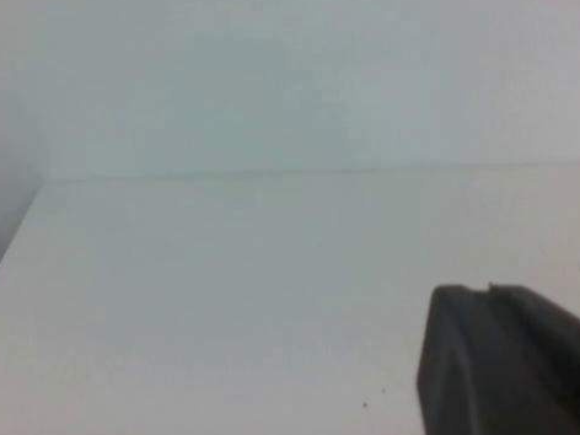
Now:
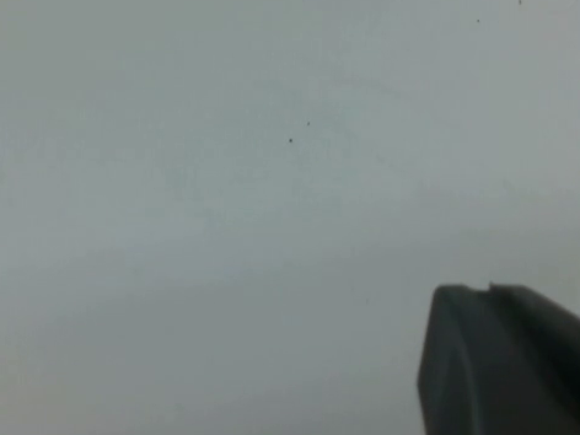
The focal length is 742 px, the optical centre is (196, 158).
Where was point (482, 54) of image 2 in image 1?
hidden
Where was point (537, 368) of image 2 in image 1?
on the gripper
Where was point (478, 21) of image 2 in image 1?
hidden
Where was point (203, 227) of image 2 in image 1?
out of view
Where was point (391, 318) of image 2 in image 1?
out of view
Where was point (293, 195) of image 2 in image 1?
out of view
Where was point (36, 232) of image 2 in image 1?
out of view
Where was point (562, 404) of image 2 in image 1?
on the gripper
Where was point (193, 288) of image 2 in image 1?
out of view
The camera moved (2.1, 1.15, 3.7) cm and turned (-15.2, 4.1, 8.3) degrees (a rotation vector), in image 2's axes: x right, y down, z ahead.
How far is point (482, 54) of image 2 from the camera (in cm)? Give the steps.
Same point in image 1: hidden, so can't triangulate
Estimated depth ≈ 35.9 cm
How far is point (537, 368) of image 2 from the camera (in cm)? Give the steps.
Same point in image 1: it moves with the camera, so can't triangulate
Estimated depth ≈ 8.7 cm
